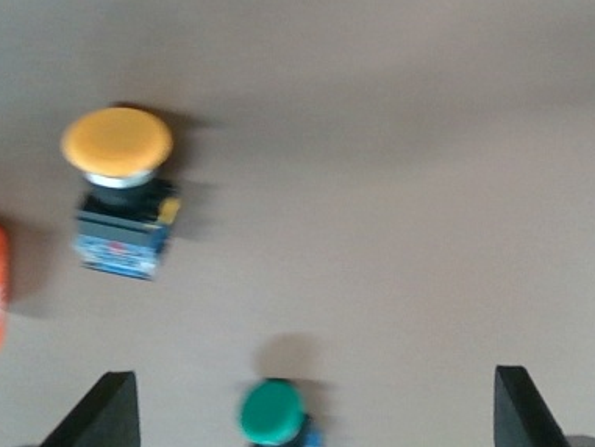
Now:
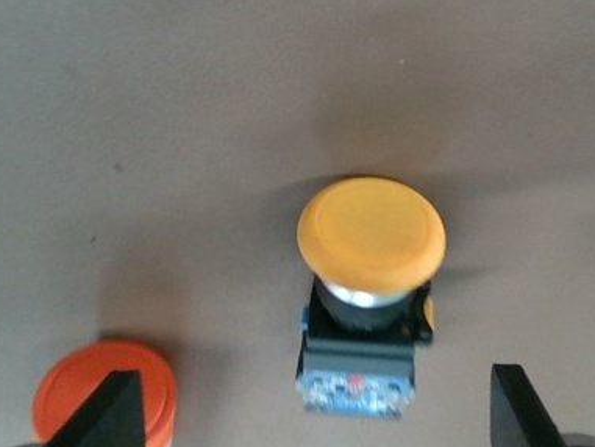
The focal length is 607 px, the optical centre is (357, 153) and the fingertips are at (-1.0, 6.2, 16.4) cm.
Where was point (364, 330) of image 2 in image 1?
[115, 208]
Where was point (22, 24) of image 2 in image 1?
out of view
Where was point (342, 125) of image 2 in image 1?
[113, 69]
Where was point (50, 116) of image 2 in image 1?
out of view
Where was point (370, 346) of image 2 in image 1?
[120, 220]
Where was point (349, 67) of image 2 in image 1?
[111, 32]
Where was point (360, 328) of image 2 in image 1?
[111, 206]
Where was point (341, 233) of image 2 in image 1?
[92, 136]
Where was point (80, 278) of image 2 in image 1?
out of view
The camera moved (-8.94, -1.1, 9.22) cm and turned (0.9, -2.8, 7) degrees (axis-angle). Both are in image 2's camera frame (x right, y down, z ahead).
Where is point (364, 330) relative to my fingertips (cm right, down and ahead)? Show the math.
In image 1: (115, 208)
Lens distortion: small
Corrected for the turn = (115, 208) rotated by (-0.9, 2.8, -7) degrees = (157, 243)
Disparity in x = 157 - 364 = -207 px
Pixels from centre = 157 - 357 = -200 px
Depth = (focal length * move right - pixels from centre * move ahead) / disparity = (607 * (-8.94) - (-200) * 9.22) / (-207) = (-5426.58 - (-1844)) / (-207) = -3582.58 / (-207) = 17.3 cm
Right of the camera = (x - centre x) * depth / focal length = (364 - 357) * 17.3 / 607 = 0.2 cm
Down from the camera = (y - centre y) * depth / focal length = (330 - 153) * 17.3 / 607 = 5.0 cm
From the fingertips = (right, down, depth) - fingertips = (0.2, 5.0, 17.3) - (-1.0, 6.2, 16.4) = (1.2, -1.2, 0.9) cm
Between the fingers? maybe
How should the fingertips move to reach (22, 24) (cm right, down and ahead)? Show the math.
In image 1: out of view, so can't triangulate
Estimated depth: about 14.9 cm
Right of the camera = (x - centre x) * depth / focal length = (22 - 357) * 14.9 / 607 = -8.2 cm
Down from the camera = (y - centre y) * depth / focal length = (24 - 153) * 14.9 / 607 = -3.2 cm
From the fingertips = (right, down, depth) - fingertips = (-8.2, -3.2, 14.9) - (-1.0, 6.2, 16.4) = (-7.2, -9.4, -1.5) cm
Between the fingers? no
